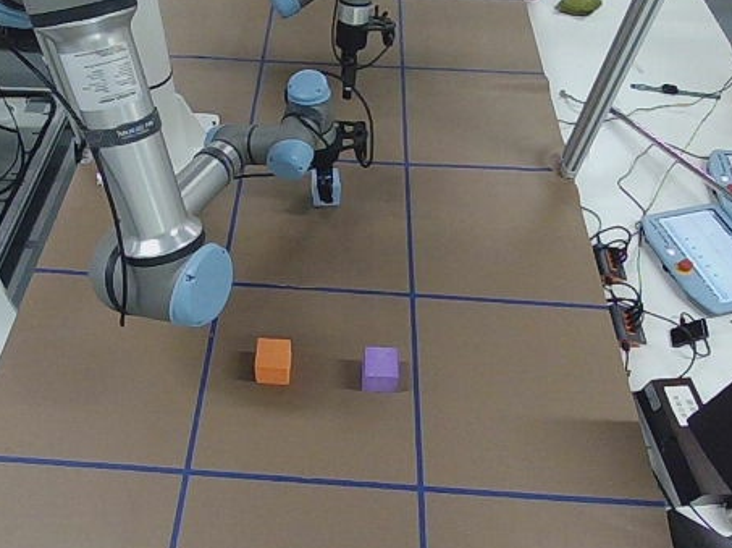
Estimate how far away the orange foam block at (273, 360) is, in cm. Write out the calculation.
Edges: (273, 338), (273, 383)
True span: about 8.6 cm
Apparent span = 383 - 338 = 45 px
Focal length: about 600 px
Distance = focal length * true span / apparent span = 600 * 8.6 / 45 = 114.7 cm
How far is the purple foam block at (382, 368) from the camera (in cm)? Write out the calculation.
Edges: (382, 345), (382, 392)
True span: about 8.7 cm
Apparent span = 392 - 345 = 47 px
Distance = focal length * true span / apparent span = 600 * 8.7 / 47 = 111.1 cm
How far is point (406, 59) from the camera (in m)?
1.716
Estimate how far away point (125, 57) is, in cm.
65.7
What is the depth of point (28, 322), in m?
1.188
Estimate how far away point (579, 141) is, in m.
1.347
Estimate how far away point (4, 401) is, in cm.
109.0
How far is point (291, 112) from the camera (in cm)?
108.1
